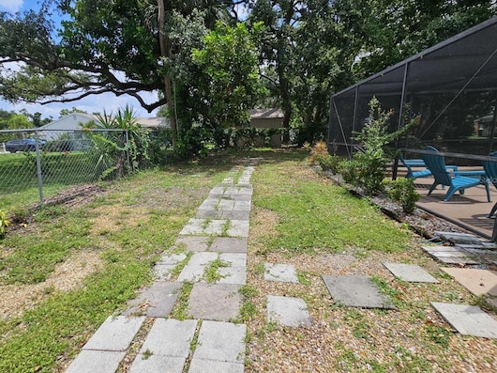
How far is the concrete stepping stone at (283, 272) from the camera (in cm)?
239.5
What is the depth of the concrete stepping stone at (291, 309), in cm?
187.6
